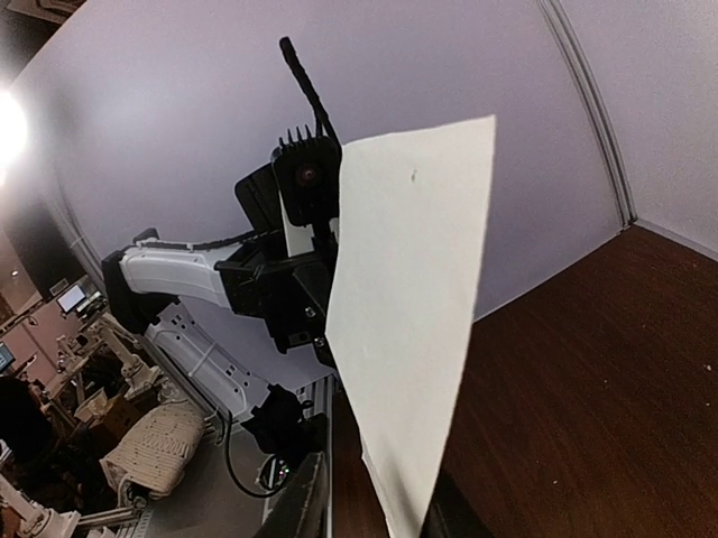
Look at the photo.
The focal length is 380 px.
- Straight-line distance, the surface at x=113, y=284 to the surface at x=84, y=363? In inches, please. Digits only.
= 139.4
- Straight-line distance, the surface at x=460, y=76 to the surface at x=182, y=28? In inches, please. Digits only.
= 19.2
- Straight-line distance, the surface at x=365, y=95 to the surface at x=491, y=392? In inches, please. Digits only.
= 19.8
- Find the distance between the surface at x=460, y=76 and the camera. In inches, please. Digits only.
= 22.9
